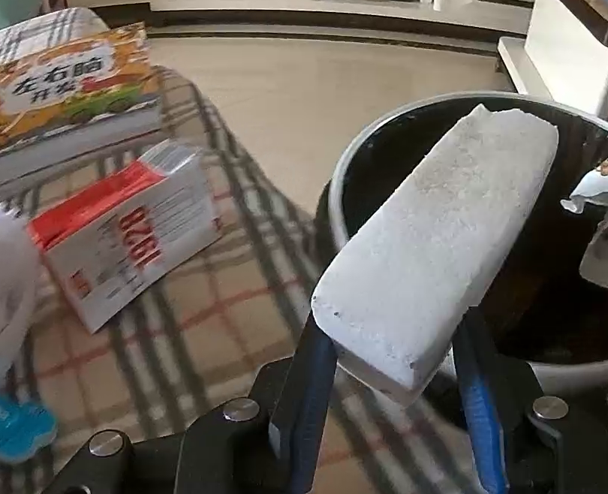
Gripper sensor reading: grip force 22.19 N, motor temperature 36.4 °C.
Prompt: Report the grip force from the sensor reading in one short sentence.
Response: The grip force is 22.19 N.

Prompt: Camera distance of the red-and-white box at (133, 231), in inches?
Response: 7.2 inches.

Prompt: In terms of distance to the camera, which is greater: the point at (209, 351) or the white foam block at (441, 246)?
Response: The point at (209, 351).

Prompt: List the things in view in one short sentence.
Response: In view are a white block, a black gripper, a round bin, a red-and-white box, a colourful book-like item, a blue object and a plaid cloth.

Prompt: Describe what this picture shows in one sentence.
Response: A black gripper holds a white block over the rim of a dark-lined round bin, beside a plaid cloth with a box and a colourful book-like item on it.

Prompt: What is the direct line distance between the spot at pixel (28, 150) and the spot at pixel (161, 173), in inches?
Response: 5.8 inches.

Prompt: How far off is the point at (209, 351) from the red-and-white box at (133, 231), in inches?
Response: 2.2 inches.

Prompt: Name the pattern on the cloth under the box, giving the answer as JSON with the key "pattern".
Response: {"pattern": "plaid"}

